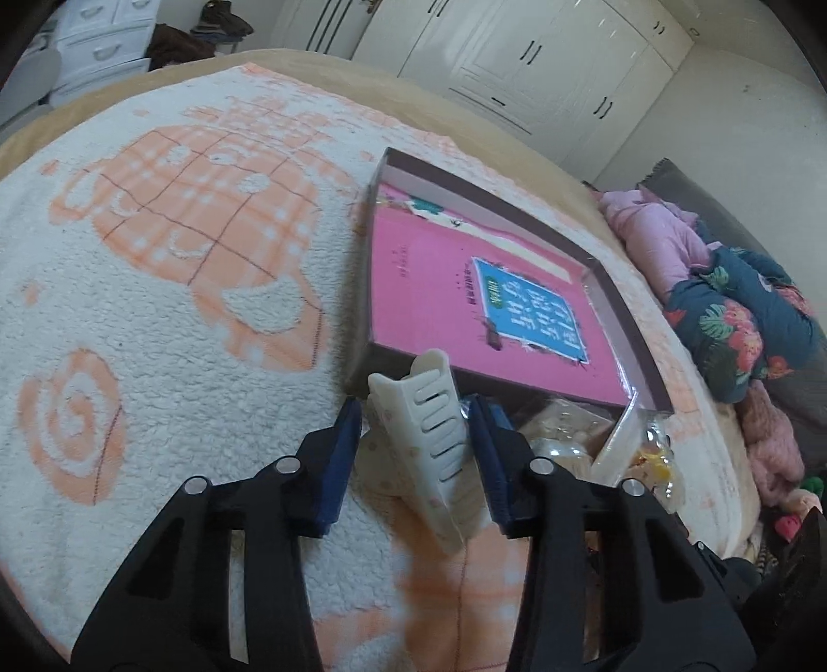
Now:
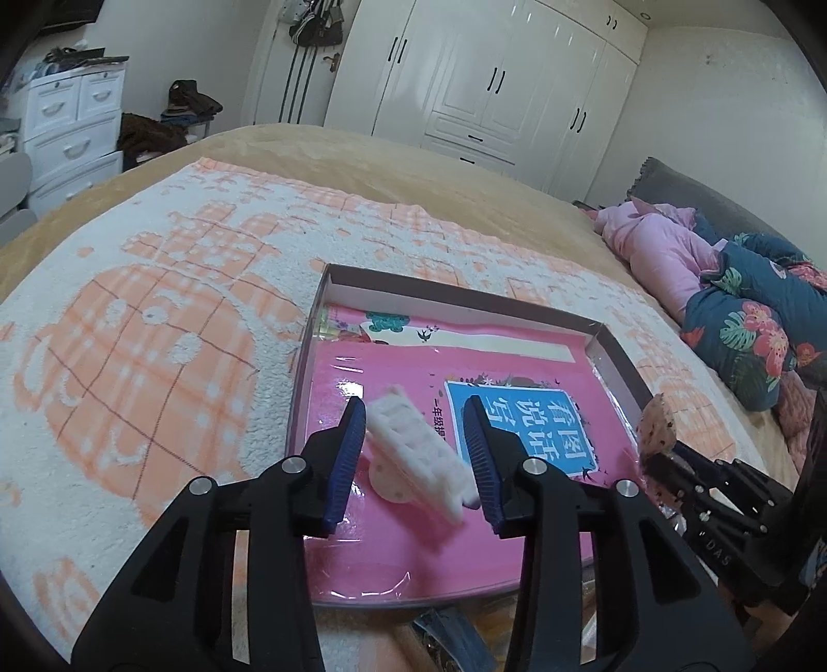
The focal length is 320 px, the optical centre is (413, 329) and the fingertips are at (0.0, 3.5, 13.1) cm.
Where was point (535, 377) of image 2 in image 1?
[541, 280]
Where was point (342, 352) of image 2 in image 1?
[390, 216]
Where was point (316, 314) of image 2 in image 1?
[376, 183]
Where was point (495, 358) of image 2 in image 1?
[511, 257]
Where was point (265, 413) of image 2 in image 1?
[327, 240]
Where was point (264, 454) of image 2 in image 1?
[323, 268]
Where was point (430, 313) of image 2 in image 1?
[461, 210]
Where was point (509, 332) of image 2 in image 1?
[523, 243]
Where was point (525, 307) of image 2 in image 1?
[541, 226]
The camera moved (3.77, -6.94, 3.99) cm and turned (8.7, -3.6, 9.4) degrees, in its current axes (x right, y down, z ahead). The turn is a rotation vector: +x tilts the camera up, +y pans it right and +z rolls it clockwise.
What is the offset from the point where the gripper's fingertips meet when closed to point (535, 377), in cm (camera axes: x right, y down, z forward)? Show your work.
Same point in image 1: (541, 280)
Lens distortion: too large to triangulate
Depth by eye ≈ 26.9 cm
Right of the camera ≈ 10.9 cm
Down from the camera ≈ 4.3 cm
Offset = (right, down, depth) - fingertips = (10.9, 4.3, 26.9) - (0.0, 3.5, 13.1) = (10.9, 0.8, 13.8) cm
Between the fingers? no
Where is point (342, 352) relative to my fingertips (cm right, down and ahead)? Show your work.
Same point in image 1: (390, 216)
Lens distortion: too large to triangulate
Depth by eye ≈ 22.6 cm
Right of the camera = (x - centre x) × depth / focal length = (342 - 413) × 22.6 / 320 = -5.0 cm
Down from the camera = (y - centre y) × depth / focal length = (352 - 329) × 22.6 / 320 = 1.6 cm
Offset = (right, down, depth) - fingertips = (-5.0, 1.6, 22.6) - (0.0, 3.5, 13.1) = (-5.0, -1.9, 9.5) cm
Between the fingers? no
